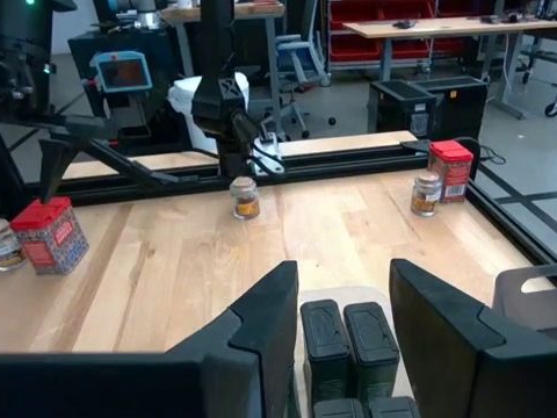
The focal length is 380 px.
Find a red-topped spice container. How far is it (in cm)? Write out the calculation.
Position in the image: (44, 225)
Edges: (33, 201), (71, 269)
Apparent size = √((71 − 33)² + (269 − 201)²) = 78 px
Physical size ≈ 9.8 cm
Distance from the camera = focal length × physical size ÷ apparent size = 380 × 9.8 ÷ 78 = 47.7 cm
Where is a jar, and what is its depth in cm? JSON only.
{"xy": [4, 250], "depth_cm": 47.4}
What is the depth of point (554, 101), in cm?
342.5
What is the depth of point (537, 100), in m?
3.704
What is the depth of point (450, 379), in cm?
6.8
